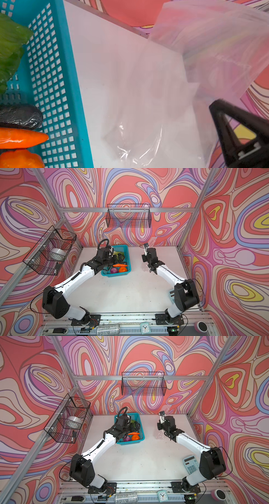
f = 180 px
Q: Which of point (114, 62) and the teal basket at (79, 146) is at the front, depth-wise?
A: The teal basket at (79, 146).
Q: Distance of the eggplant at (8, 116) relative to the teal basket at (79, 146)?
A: Approximately 4.2 inches.
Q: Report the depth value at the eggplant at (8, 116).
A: Approximately 8.6 inches.
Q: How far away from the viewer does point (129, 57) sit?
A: Approximately 21.1 inches.
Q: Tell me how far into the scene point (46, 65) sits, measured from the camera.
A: Approximately 10.7 inches.
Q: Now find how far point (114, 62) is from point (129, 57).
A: Approximately 2.6 inches.
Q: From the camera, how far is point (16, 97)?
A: Approximately 10.7 inches.
